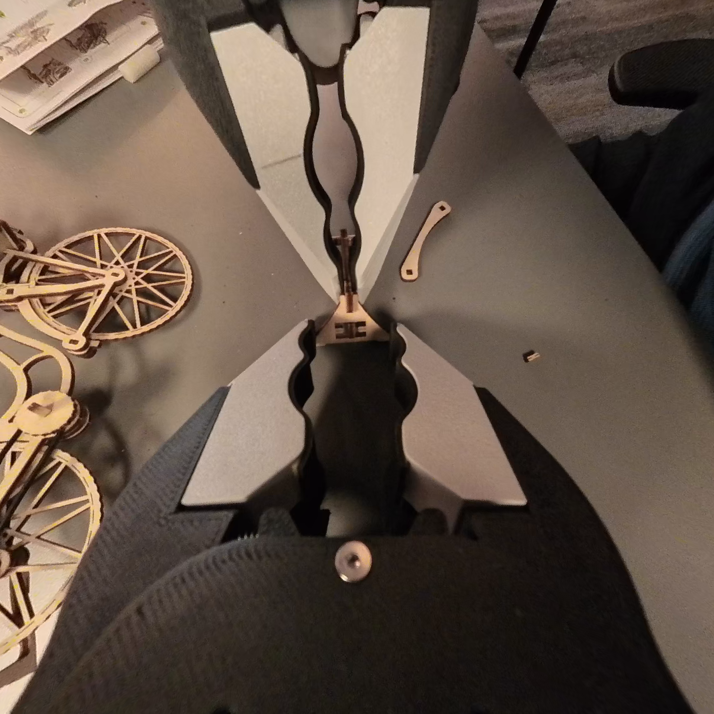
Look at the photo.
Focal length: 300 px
Prompt: Which lies at a shorter distance from the camera: the grey table at x=541, y=270 or the small triangular wooden plate at x=349, y=326?
Response: small triangular wooden plate

Prompt: Where along the depth axis is the wooden bicycle model at x=112, y=286, counting from the camera (meters)? Leave out the unit.
Response: 0.142

Prompt: how far away is the spot at x=613, y=154 from the camera in this shot
Measure in meters. Leave out the unit.
Response: 0.289

Prompt: quick q: the spot at x=539, y=202 under 0.09 m from the cam? Yes or no?
Response: No.

Prompt: How far does the thin wooden stem at x=345, y=263 sit from the grey table at x=541, y=270 (meters)? Leave out the unit.
Response: 0.112

Prompt: Depth reading at the loose curved wooden link at x=416, y=256 (meters)? Leave out the unit.
Response: 0.164

